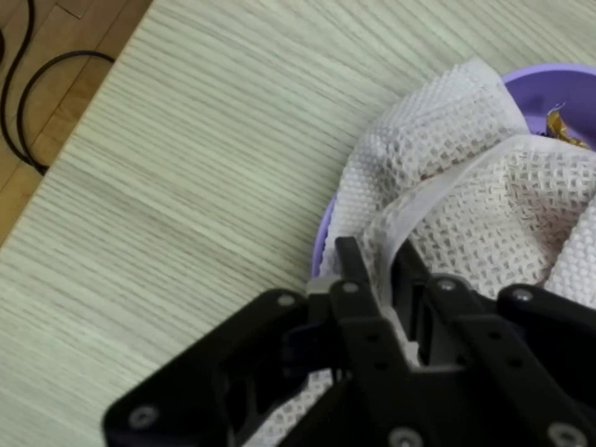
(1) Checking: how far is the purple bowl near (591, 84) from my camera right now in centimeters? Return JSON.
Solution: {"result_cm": 20.5}
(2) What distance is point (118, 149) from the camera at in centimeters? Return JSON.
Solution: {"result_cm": 21.0}
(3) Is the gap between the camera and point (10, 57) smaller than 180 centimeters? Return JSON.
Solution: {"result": true}
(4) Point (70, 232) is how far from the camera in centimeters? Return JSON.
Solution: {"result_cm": 20.7}
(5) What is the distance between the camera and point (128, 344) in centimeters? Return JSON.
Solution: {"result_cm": 20.7}
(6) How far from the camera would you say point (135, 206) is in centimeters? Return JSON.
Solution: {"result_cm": 21.0}
